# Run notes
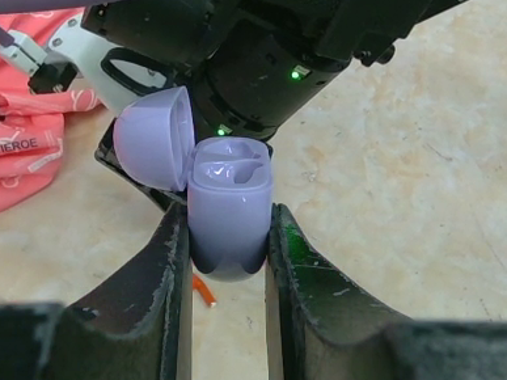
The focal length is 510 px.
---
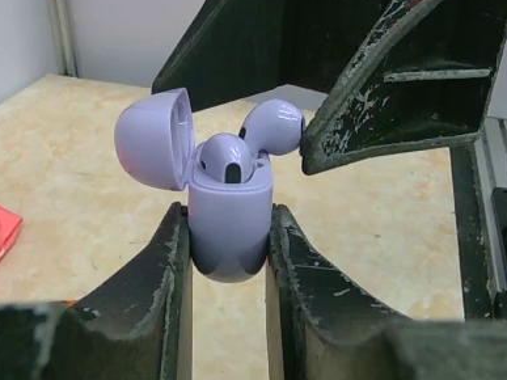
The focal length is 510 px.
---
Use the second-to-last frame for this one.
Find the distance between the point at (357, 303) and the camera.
Looking through the camera, the point at (357, 303) is about 8.3 cm away.
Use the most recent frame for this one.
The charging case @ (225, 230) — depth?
The camera is separated from the charging case @ (225, 230) by 11.5 cm.
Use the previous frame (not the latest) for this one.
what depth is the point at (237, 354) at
The point at (237, 354) lies at roughly 34.8 cm from the camera.
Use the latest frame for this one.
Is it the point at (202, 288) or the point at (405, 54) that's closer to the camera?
Of the point at (202, 288) and the point at (405, 54), the lower depth value goes to the point at (405, 54).
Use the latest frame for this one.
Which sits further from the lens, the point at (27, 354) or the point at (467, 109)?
Depth comparison of the point at (467, 109) and the point at (27, 354): the farther is the point at (467, 109).
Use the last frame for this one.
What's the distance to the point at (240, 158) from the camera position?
The point at (240, 158) appears at a camera distance of 11.6 cm.
